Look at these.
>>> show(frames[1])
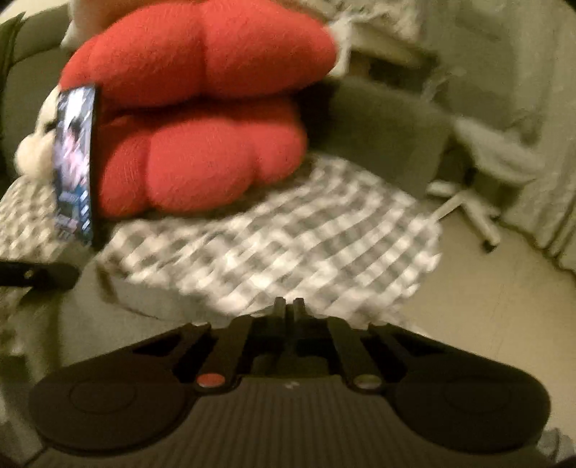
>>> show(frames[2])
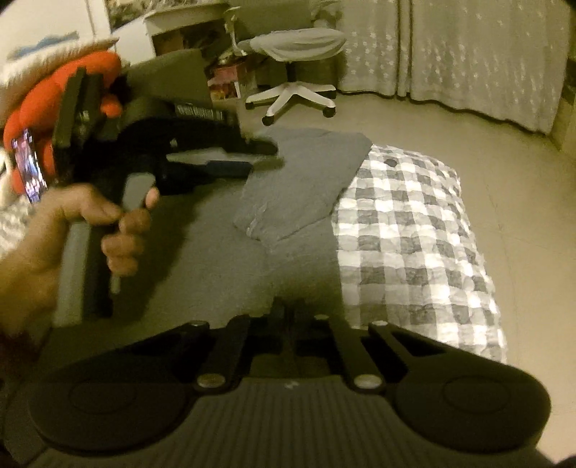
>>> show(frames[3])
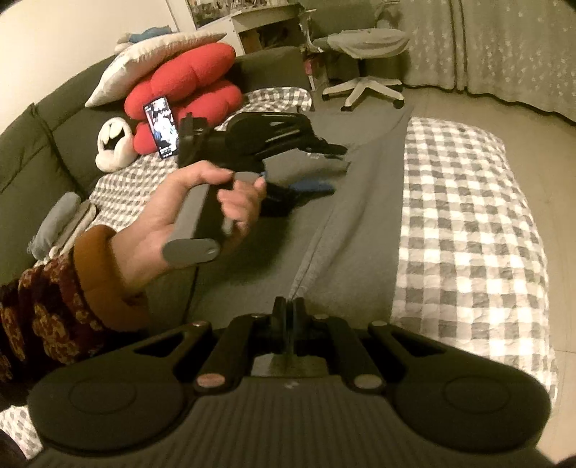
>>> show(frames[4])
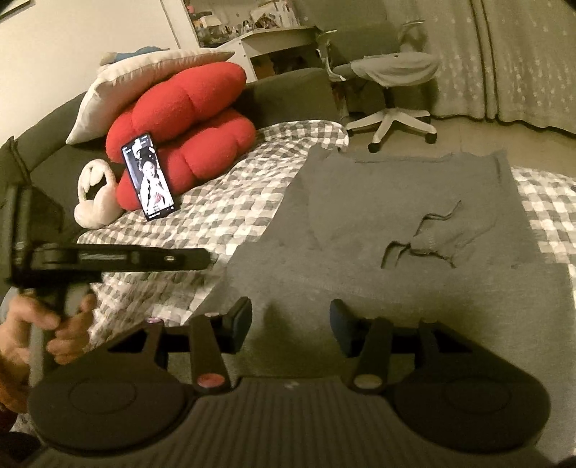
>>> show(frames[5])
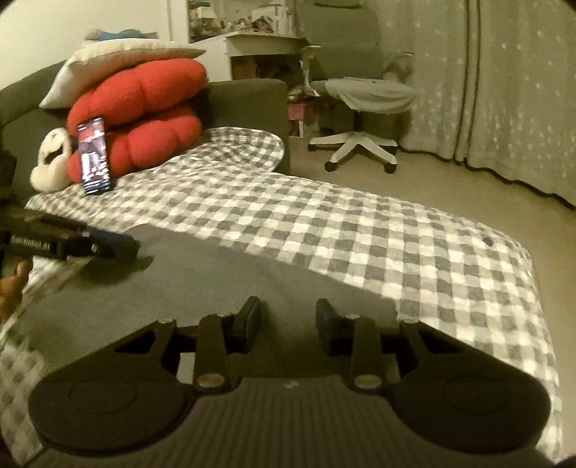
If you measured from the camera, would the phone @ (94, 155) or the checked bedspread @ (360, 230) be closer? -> the checked bedspread
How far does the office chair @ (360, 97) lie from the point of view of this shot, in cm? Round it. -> 103 centimetres
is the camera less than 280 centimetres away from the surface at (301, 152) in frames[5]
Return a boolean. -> true
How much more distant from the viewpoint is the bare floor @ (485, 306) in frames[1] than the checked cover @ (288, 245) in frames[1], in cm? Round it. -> 45 centimetres
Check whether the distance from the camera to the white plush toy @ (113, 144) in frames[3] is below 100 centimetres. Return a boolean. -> true
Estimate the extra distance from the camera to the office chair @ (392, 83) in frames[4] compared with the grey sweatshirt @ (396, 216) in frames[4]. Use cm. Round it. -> 74 centimetres
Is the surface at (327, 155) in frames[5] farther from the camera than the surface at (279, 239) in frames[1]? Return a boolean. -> true
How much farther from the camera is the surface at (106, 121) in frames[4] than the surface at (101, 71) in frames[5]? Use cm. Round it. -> 8 centimetres
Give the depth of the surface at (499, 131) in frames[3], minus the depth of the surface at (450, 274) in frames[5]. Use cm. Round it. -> 78 centimetres
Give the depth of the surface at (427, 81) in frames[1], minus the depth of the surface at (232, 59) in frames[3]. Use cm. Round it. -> 22 centimetres
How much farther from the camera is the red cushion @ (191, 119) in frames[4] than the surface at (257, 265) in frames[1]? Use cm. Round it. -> 23 centimetres
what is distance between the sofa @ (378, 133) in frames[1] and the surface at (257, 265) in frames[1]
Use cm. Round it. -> 22 centimetres
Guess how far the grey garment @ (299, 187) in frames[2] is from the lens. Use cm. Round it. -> 24 centimetres
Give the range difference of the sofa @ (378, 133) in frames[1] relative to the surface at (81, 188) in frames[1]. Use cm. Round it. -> 12 centimetres
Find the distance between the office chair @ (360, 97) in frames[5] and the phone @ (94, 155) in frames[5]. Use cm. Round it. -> 104 centimetres
